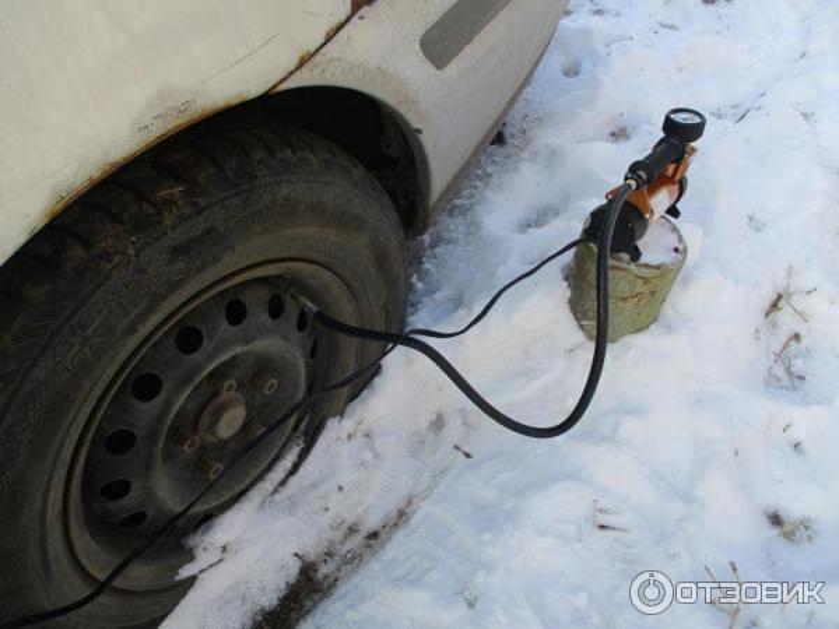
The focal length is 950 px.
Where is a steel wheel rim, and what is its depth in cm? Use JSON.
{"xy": [200, 413], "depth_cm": 92.1}
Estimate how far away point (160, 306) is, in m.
0.81
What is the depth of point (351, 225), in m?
0.94
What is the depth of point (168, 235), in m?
0.79
